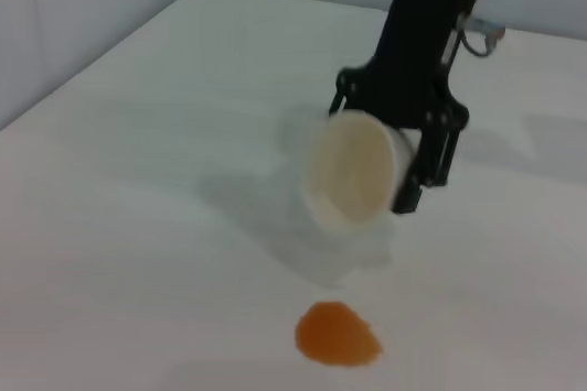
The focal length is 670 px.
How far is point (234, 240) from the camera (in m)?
0.48
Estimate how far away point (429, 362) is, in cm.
40.2
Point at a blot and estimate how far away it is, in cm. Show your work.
Position in the image: (332, 336)
Edge pixels: (306, 314), (366, 364)
Span in the image = √((366 - 306)² + (364 - 314)²) = 78 px
Physical span ≈ 4.8 cm
Depth = focal length × physical span / span in the image = 670 × 4.8 / 78 = 41.2 cm
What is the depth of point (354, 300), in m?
0.44
